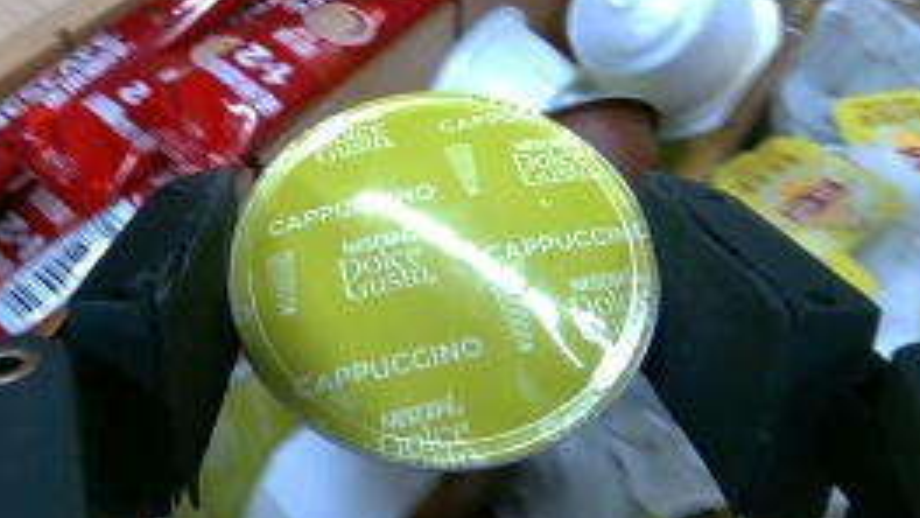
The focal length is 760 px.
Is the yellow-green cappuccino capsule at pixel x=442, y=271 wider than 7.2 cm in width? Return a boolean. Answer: False
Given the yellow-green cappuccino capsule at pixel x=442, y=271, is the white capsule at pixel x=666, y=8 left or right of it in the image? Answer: Right
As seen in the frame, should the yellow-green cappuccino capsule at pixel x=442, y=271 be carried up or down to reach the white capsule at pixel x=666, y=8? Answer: Up
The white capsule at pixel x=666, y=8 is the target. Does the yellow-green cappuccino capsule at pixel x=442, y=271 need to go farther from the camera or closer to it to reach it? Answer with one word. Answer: Farther
